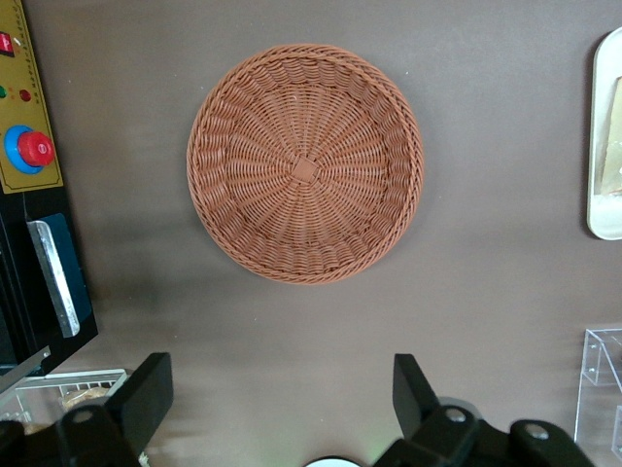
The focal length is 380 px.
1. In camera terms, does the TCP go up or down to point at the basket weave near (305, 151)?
up
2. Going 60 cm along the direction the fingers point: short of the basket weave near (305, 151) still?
nope
